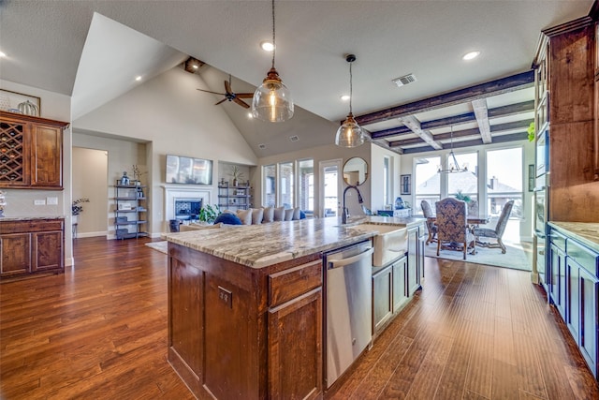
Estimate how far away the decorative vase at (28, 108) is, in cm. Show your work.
Opposite edges: (17, 105), (39, 109)
True size ≈ 32.6 cm
Apparent size = √((39 − 17)² + (109 − 105)²) = 22 px
Focal length ≈ 240 px
Depth = focal length × true size / apparent size = 240 × 32.6 / 22 = 355.6 cm
